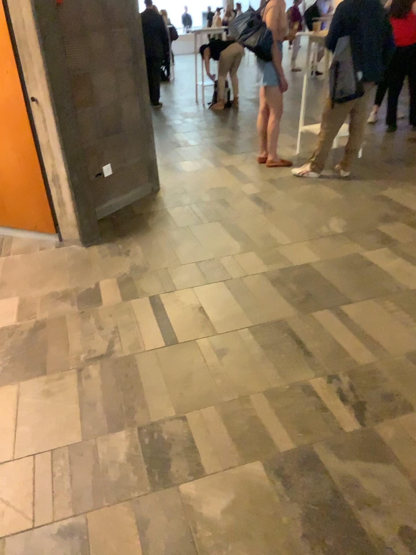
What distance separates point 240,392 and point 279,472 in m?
0.42

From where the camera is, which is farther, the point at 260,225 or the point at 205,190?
the point at 205,190

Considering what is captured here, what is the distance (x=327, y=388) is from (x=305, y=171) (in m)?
2.98

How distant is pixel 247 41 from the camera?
429cm

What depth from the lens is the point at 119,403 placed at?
1935mm

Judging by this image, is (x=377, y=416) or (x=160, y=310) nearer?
(x=377, y=416)

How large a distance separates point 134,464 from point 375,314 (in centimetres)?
142

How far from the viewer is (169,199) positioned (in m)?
4.09

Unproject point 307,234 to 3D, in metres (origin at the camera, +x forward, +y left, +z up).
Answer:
(3.32, -0.72, 0.27)

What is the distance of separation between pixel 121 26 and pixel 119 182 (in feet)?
3.98

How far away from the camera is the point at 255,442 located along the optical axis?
5.64 ft

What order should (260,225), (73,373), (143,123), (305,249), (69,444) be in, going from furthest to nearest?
1. (143,123)
2. (260,225)
3. (305,249)
4. (73,373)
5. (69,444)

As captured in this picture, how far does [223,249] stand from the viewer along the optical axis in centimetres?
319

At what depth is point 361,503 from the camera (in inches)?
58.2

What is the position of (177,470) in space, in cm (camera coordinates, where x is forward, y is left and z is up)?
(163, 10, -70)

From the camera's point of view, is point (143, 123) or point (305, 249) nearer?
point (305, 249)

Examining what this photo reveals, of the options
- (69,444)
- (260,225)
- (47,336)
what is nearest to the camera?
(69,444)

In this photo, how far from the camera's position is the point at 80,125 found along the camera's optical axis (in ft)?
11.4

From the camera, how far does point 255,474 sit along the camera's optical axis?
1.59m

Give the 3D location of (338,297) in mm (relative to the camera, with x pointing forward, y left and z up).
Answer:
(2564, -728, -142)

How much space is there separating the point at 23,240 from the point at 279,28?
2.95m

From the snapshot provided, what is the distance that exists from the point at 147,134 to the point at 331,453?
3.24 m

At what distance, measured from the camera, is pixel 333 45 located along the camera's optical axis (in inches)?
151
